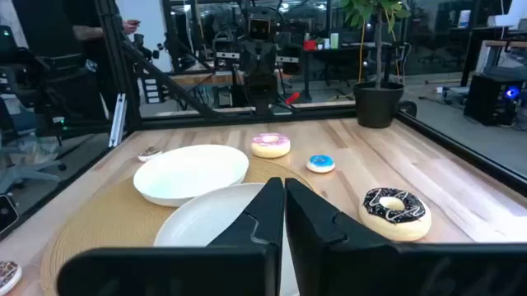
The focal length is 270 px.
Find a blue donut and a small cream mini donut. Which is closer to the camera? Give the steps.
Blue donut: pixel (321, 160), depth ~ 48.6 cm
Small cream mini donut: pixel (272, 144), depth ~ 54.3 cm
Depths: 48.6 < 54.3
Closer: blue donut
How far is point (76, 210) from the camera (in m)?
0.410
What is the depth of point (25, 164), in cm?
194.4
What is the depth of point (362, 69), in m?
4.041
